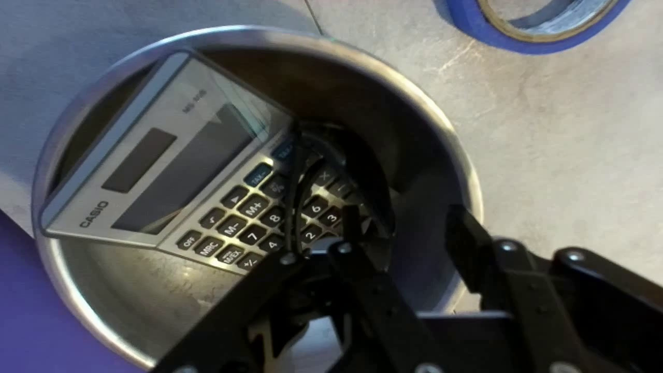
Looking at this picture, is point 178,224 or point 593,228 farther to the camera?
point 593,228

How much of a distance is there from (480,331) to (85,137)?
15.1 cm

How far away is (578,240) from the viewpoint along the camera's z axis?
283mm

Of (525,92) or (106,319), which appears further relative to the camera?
(525,92)

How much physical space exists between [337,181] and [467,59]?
0.105m

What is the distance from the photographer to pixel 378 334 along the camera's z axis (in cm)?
8.0

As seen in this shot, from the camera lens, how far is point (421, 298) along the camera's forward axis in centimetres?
20.8

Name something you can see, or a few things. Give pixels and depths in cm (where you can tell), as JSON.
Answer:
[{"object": "dark glasses", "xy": [365, 168]}, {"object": "Casio calculator", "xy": [171, 155], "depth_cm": 15.1}]

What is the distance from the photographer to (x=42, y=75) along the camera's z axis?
206 millimetres

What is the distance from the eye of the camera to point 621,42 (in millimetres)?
218

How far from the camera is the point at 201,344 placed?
0.280 feet

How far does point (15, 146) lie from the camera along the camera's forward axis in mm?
223

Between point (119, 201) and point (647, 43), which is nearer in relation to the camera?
point (119, 201)

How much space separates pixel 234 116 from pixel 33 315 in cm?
22.3

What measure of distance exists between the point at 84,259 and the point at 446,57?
0.216 metres

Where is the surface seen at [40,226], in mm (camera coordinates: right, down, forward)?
(-119, 15, 154)

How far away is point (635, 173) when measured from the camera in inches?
10.22

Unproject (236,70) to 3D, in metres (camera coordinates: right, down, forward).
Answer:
(-0.037, -0.045, 0.144)
